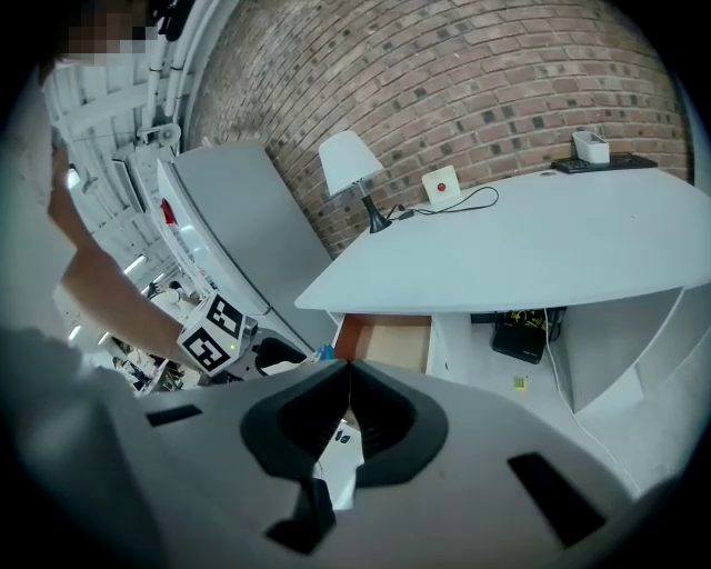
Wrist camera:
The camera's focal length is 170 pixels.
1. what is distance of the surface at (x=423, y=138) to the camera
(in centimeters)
50.1 cm
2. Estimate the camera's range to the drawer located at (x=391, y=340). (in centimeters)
49.0 cm
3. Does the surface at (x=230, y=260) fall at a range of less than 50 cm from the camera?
no
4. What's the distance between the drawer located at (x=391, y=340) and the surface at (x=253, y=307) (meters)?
0.610 m
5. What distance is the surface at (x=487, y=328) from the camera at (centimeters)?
79.4 cm
